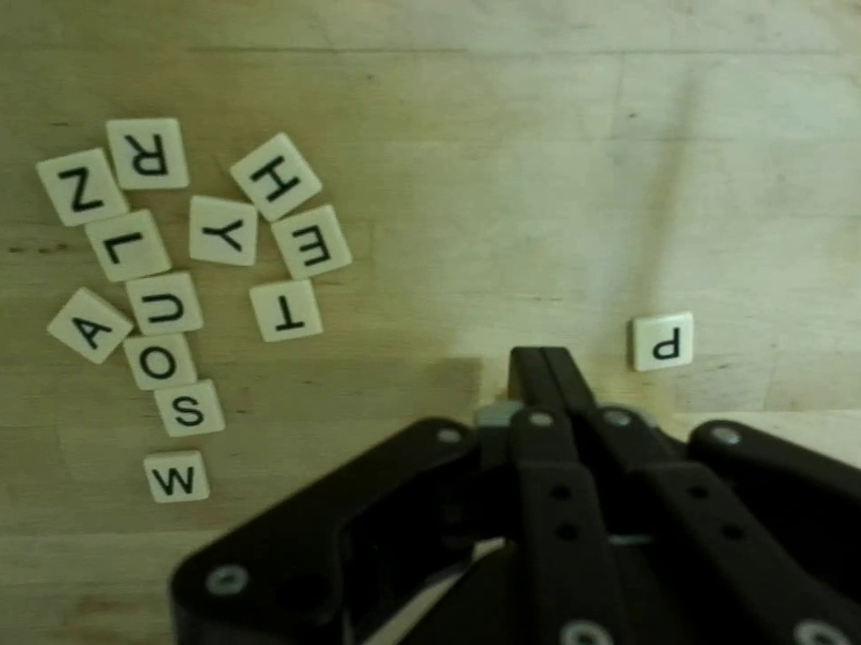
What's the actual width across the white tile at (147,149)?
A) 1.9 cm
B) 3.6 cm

A)

